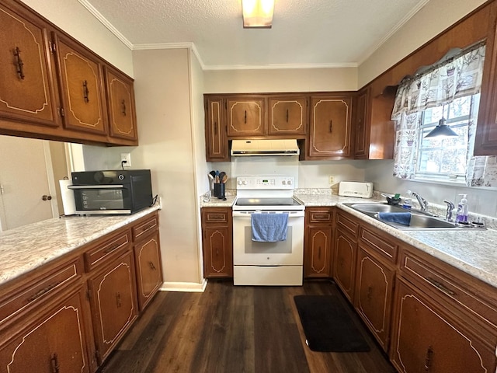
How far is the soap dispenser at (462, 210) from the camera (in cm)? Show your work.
Opposite edges: (463, 194), (461, 223)
Physical span: about 20.2 cm
Span in the image = sqrt((463 - 461)^2 + (223 - 194)^2) = 29 px
Focal length: about 200 px
Depth = focal length * physical span / span in the image = 200 * 20.2 / 29 = 139.3 cm
